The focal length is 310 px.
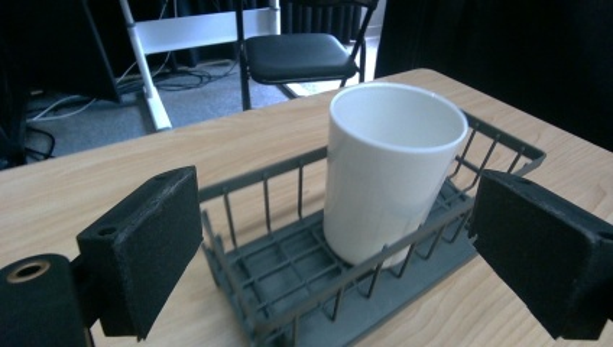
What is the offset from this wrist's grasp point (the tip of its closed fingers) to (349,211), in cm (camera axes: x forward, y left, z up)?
(6.7, -1.5, -1.4)

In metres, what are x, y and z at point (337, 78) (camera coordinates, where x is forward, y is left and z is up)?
(1.063, -0.105, 0.322)

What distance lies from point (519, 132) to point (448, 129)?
1.132ft

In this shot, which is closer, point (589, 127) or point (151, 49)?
point (589, 127)

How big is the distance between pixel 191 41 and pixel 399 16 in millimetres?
1069

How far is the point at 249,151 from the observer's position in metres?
0.389

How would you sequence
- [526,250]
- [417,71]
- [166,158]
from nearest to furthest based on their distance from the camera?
[526,250]
[166,158]
[417,71]

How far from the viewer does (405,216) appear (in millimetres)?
173

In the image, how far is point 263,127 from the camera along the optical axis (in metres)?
0.431

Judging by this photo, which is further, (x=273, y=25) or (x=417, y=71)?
(x=273, y=25)

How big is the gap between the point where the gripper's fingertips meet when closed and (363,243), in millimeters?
88

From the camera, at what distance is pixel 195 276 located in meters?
0.254

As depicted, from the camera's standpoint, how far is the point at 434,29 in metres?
1.332

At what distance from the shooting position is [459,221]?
28.1cm

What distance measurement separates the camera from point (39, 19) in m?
1.309

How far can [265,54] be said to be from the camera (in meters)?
1.093

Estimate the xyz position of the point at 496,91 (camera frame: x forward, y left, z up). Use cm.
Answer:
(127.9, -77.9, 33.7)

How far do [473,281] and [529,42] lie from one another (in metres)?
1.233

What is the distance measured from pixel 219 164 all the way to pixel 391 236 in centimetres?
24.3

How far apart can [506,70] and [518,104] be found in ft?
0.472

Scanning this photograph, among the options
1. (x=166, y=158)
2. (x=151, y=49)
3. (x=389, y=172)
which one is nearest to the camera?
(x=389, y=172)

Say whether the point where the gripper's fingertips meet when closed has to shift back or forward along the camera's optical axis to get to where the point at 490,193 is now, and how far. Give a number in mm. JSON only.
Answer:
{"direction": "back", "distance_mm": 27}

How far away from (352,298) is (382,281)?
29 millimetres

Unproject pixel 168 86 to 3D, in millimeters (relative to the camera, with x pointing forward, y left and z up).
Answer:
(1842, 815, 518)

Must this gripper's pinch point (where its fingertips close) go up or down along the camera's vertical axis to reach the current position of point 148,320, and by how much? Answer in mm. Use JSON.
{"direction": "down", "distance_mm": 25}

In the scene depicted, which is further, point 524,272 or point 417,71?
point 417,71

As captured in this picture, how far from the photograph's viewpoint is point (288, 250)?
23.1cm
